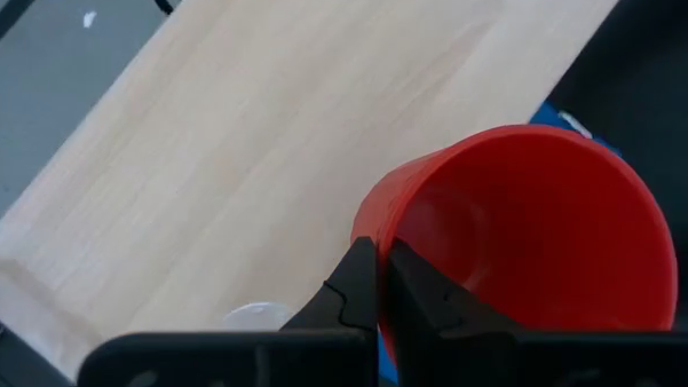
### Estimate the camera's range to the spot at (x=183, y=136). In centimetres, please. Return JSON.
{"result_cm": 20.2}

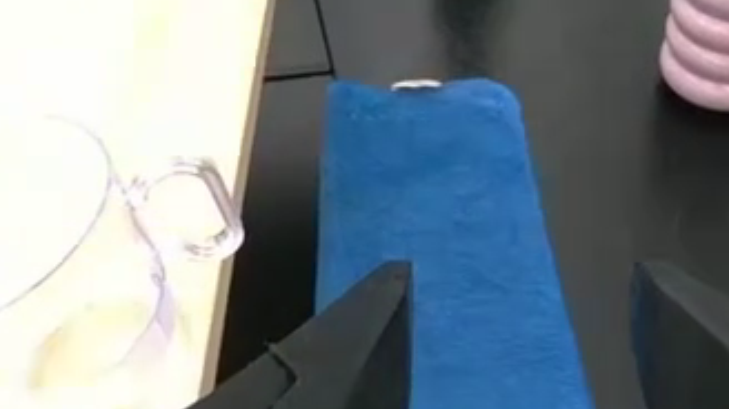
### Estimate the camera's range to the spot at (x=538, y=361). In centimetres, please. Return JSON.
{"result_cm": 38.0}

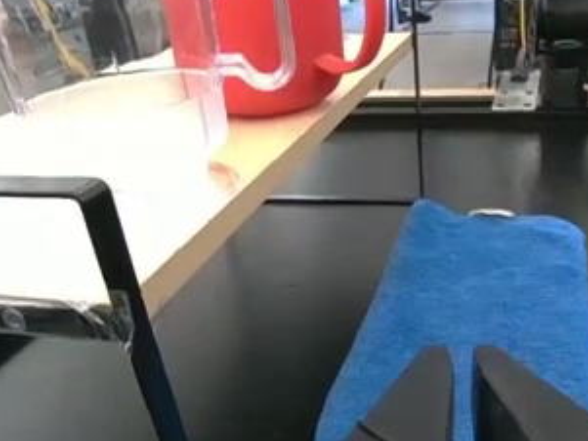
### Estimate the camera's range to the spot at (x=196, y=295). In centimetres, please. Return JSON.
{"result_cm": 47.7}

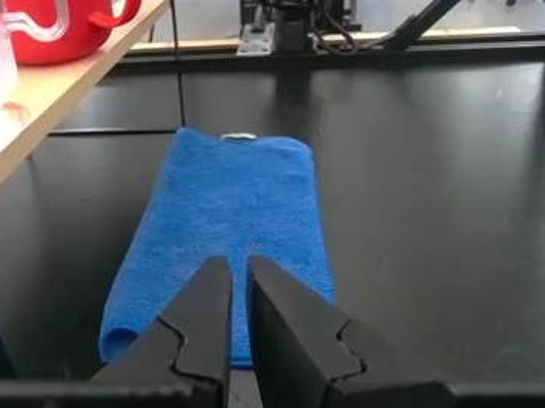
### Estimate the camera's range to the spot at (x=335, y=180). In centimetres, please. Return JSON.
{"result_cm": 45.6}

